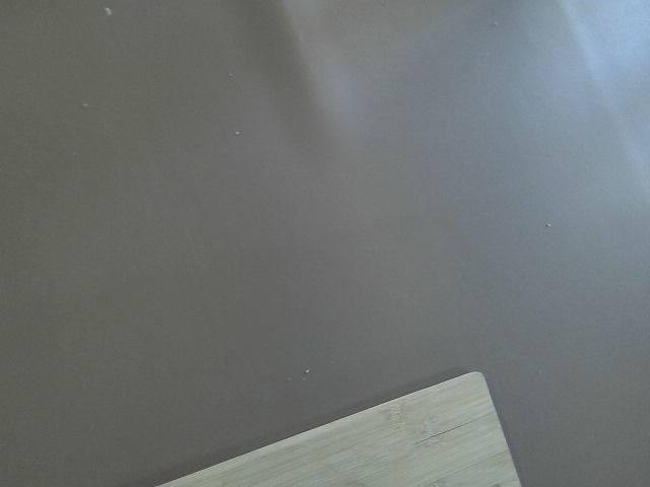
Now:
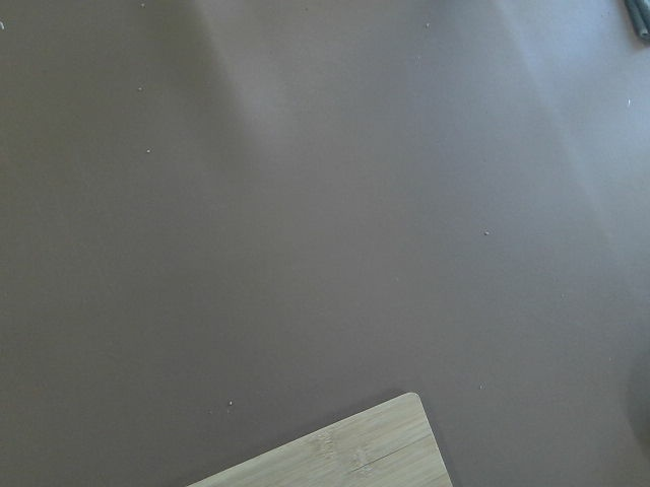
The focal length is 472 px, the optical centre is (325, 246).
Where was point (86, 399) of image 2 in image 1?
[179, 358]
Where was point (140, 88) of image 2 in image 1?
[229, 74]
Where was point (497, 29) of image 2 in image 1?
[561, 30]
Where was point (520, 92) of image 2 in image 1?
[583, 92]
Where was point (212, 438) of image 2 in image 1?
[291, 402]
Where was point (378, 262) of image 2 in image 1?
[445, 247]
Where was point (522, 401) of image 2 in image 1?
[579, 388]
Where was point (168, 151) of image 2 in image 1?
[253, 134]
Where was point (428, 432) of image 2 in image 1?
[491, 410]
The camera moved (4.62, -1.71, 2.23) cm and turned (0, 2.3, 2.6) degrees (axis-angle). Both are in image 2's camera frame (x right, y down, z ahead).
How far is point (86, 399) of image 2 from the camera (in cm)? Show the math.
Match in image 1: (179, 358)
Lens distortion: small
With the camera's turn undone = (179, 358) rotated by (0, -2.3, -2.6) degrees = (163, 367)
Shift in x = 163 - 86 = 77 px
Pixels from centre = 163 - 325 = -162 px
Depth = (focal length · move right - pixels from centre · move ahead) / shift = (472 · 4.62 - (-162) · 2.23) / 77 = (2180.64 - (-361.26)) / 77 = 2541.9 / 77 = 33.0 cm
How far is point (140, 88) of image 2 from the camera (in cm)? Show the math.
Match in image 1: (229, 74)
Lens distortion: small
With the camera's turn undone = (229, 74) rotated by (0, -2.3, -2.6) degrees = (201, 77)
Shift in x = 201 - 140 = 61 px
Pixels from centre = 201 - 325 = -124 px
Depth = (focal length · move right - pixels from centre · move ahead) / shift = (472 · 4.62 - (-124) · 2.23) / 61 = (2180.64 - (-276.52)) / 61 = 2457.16 / 61 = 40.3 cm
